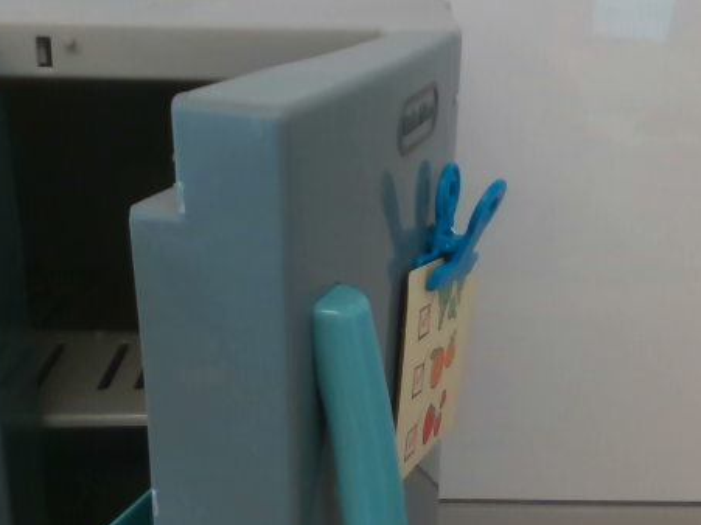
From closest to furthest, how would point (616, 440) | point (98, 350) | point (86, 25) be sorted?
1. point (86, 25)
2. point (98, 350)
3. point (616, 440)

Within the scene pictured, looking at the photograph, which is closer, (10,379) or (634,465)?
(10,379)

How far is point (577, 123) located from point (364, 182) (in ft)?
1.09

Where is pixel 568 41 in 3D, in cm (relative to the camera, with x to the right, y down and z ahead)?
(12.0, -12.3, 52.8)

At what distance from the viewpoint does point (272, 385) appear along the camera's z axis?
213 millimetres

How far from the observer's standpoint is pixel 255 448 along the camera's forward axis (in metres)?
0.22

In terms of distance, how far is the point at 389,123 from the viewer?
25.6 centimetres

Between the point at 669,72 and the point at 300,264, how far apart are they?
0.39 metres

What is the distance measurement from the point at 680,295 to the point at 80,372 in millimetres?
359

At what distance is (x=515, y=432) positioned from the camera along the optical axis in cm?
61.0

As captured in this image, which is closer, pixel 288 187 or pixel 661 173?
pixel 288 187

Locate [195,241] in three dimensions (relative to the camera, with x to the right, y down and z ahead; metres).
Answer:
(-0.033, -0.005, 0.204)

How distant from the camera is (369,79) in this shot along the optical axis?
0.24 m

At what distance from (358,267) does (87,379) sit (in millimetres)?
206

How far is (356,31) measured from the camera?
0.31 m

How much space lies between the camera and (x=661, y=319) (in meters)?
0.58

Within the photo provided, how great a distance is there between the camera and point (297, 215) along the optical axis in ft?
0.67

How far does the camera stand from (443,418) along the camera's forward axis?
1.176ft

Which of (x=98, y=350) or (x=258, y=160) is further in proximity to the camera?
(x=98, y=350)

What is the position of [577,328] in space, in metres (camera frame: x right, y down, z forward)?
(0.139, 0.041, 0.586)

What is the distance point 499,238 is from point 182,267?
381 millimetres

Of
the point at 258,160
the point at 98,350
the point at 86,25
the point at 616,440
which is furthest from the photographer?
the point at 616,440

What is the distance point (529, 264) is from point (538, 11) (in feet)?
0.48
